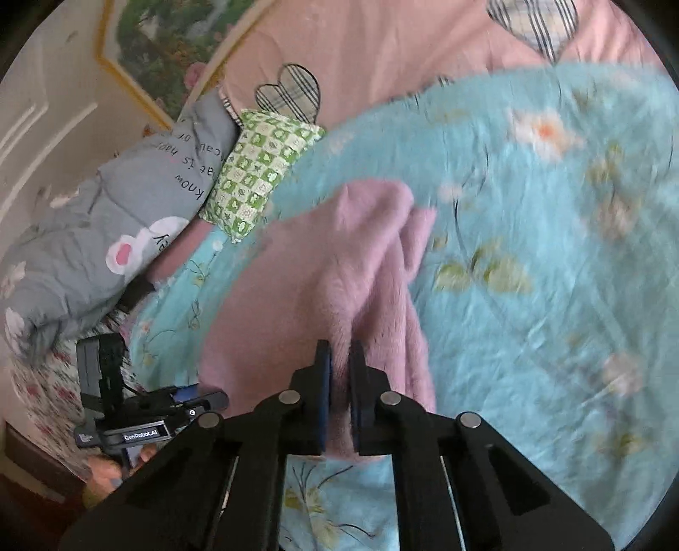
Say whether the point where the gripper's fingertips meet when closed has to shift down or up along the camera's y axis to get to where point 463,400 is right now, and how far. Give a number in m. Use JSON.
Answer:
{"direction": "down", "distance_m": 0.038}

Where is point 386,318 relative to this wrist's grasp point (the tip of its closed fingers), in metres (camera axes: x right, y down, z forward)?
(0.027, -0.016, 0.022)

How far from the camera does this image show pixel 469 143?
0.272 meters

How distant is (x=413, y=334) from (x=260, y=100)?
69.7 centimetres

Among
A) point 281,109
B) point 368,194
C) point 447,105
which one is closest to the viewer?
point 368,194

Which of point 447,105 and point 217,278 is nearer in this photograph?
point 447,105

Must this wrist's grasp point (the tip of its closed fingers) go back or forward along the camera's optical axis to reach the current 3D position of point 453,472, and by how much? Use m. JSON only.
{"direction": "back", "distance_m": 0.071}

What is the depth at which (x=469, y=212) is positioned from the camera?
0.228 m

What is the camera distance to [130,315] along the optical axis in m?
0.552

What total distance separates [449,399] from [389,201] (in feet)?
0.560

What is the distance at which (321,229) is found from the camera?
26.1cm

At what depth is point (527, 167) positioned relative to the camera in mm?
210

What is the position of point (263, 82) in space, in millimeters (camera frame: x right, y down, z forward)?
(-187, -501, 498)

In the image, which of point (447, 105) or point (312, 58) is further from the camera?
point (312, 58)

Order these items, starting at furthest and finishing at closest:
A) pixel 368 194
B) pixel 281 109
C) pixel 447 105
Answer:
pixel 281 109 > pixel 447 105 > pixel 368 194

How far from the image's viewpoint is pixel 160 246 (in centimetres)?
50.3

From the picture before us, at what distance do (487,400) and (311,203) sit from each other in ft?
1.366

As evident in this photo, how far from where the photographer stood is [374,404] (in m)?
0.080

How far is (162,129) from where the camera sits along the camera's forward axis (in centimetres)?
103.1

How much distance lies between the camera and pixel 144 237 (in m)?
0.461

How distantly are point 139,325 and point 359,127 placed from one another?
2.202 feet

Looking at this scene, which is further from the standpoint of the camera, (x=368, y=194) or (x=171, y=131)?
(x=171, y=131)

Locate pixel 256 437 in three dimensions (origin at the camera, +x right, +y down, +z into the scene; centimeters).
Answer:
(-2.3, 4.3, 6.2)

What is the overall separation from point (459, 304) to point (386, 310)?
7.1 cm

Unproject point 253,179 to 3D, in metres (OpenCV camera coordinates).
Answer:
(-0.210, -0.255, 0.591)

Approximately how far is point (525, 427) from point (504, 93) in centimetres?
42.9

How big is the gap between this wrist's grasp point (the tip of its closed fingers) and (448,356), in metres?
0.084
